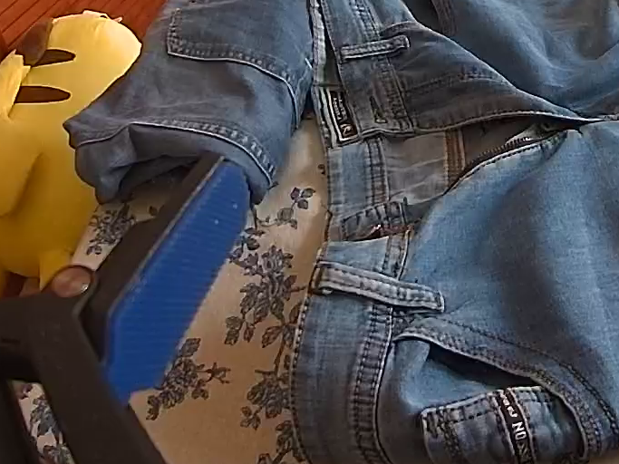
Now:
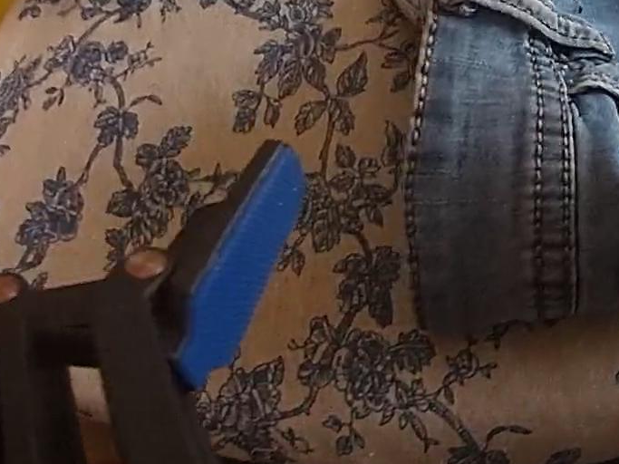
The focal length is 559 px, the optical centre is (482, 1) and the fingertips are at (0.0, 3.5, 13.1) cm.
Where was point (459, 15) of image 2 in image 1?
[322, 295]
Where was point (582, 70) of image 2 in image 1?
[410, 323]
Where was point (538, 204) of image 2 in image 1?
[355, 406]
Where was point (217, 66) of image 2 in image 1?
[217, 299]
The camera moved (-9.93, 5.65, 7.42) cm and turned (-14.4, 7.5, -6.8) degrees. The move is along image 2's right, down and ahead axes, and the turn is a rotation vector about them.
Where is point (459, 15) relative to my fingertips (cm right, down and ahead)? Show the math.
Match in image 1: (322, 295)
Lens distortion: too large to triangulate
Depth ≈ 14.4 cm
Right of the camera = (x − centre x) × depth ÷ focal length = (459 − 482) × 14.4 ÷ 559 = -0.6 cm
Down from the camera = (y − centre y) × depth ÷ focal length = (15 − 1) × 14.4 ÷ 559 = 0.4 cm
From the fingertips = (right, down, depth) − fingertips = (-0.6, 0.4, 14.4) − (0.0, 3.5, 13.1) = (-0.6, -3.1, 1.3) cm
If I closed now, would that point be between the fingertips? no
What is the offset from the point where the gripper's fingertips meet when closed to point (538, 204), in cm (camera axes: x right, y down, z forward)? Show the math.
Match in image 1: (355, 406)
Lens distortion: too large to triangulate
Depth ≈ 11.8 cm
Right of the camera ≈ 1.3 cm
Down from the camera ≈ 4.5 cm
From the fingertips = (right, down, depth) − fingertips = (1.3, 4.5, 11.8) − (0.0, 3.5, 13.1) = (1.3, 1.0, -1.3) cm
If I closed now, would that point be between the fingertips? yes
